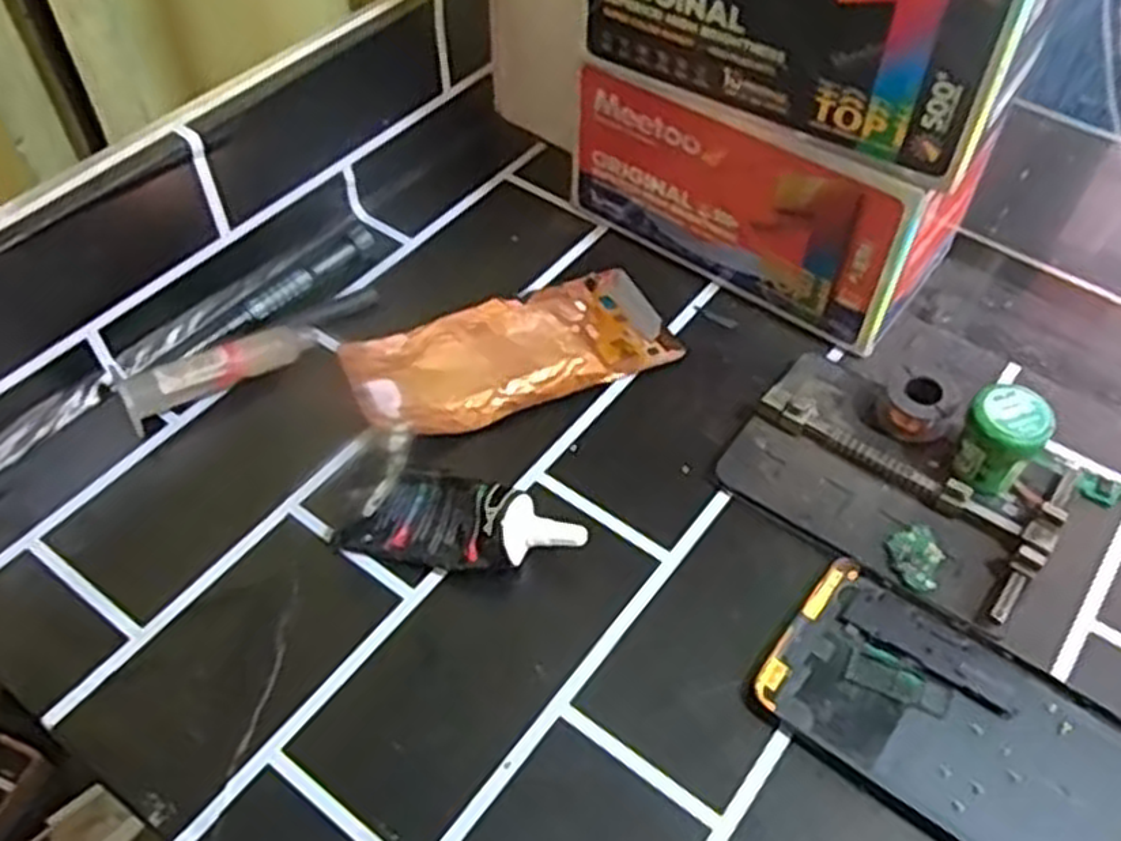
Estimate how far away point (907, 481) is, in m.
0.391
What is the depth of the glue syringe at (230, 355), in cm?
43.7
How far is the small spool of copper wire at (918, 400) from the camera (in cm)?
41.6
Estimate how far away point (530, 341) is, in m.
0.445
